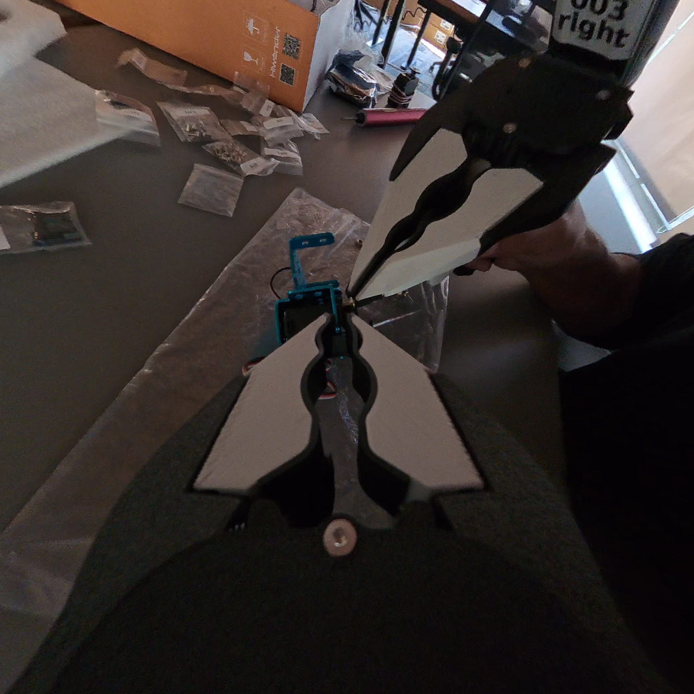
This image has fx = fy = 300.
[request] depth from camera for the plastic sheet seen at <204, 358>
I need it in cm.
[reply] about 17.6 cm
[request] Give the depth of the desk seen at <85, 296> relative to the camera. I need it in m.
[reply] about 0.170 m
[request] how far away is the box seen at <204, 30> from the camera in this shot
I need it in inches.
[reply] about 12.3 in
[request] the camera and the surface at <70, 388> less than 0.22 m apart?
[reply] yes
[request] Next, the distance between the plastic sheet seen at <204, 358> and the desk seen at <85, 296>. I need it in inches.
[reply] about 3.0 in
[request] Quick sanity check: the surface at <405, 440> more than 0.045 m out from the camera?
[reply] yes
